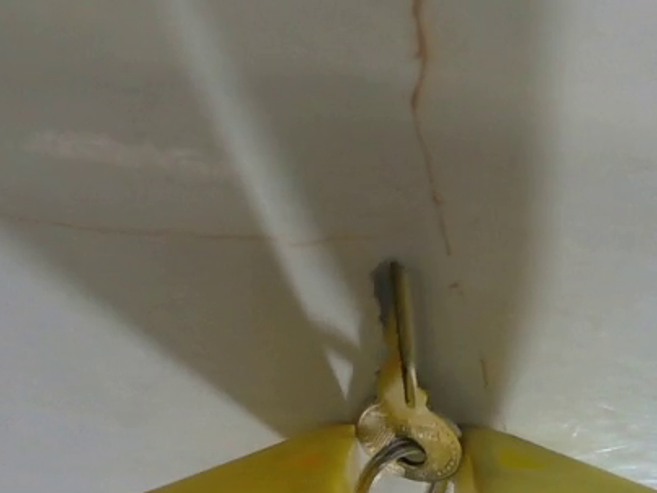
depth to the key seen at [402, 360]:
8.2 centimeters
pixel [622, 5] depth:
6.2 centimeters
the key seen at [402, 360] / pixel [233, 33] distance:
4.4 centimeters
